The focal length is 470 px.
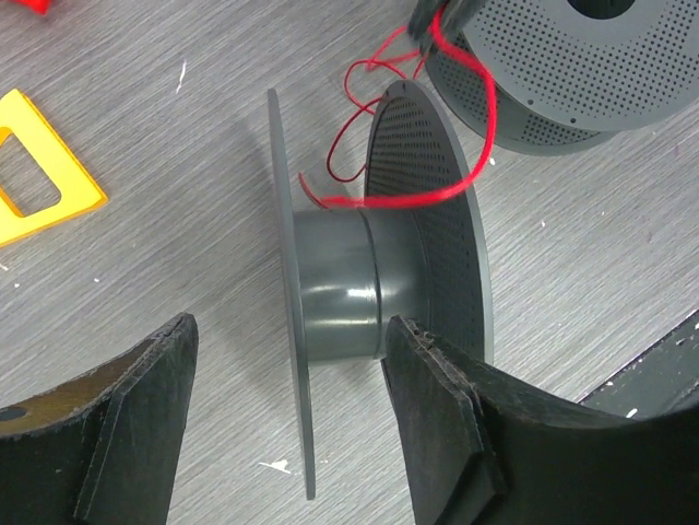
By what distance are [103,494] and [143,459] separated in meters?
0.020

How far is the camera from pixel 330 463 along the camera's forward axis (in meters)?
0.347

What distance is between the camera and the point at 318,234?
0.671 feet

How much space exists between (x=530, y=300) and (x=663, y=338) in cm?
11.4

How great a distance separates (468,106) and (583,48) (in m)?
0.080

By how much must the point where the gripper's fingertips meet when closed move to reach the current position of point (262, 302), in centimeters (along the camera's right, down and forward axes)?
(-4.7, 1.0, 19.3)

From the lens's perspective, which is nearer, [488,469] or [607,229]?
[488,469]

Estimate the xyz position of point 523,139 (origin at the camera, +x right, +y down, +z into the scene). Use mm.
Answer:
(128, -91, 361)

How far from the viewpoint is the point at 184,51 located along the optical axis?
1.097 feet

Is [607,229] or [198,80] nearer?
[198,80]

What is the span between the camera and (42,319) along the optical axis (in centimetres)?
31.6

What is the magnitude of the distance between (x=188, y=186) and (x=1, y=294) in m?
0.153

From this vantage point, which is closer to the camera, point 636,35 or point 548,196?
point 636,35

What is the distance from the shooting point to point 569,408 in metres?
0.076

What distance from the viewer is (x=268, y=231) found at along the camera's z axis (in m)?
0.342

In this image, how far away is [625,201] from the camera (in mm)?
387

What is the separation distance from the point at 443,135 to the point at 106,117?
261mm

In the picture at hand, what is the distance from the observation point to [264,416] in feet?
1.116

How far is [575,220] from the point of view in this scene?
0.380 metres

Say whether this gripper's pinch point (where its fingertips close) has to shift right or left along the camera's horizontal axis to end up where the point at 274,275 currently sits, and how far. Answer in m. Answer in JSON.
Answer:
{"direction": "left", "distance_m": 0.039}

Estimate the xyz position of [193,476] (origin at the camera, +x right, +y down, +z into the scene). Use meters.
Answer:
(-0.113, 0.155, 0.331)

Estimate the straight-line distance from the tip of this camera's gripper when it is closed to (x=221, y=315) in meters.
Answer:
0.204

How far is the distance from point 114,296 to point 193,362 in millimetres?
225

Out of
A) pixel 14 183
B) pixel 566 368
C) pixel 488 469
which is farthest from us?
pixel 566 368

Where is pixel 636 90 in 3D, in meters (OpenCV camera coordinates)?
(0.181, -0.109, 0.315)

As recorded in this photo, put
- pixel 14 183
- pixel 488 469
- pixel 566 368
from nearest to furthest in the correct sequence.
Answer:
pixel 488 469 → pixel 14 183 → pixel 566 368

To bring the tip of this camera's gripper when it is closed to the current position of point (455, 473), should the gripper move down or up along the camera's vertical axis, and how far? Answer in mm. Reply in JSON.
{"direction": "down", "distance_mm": 20}
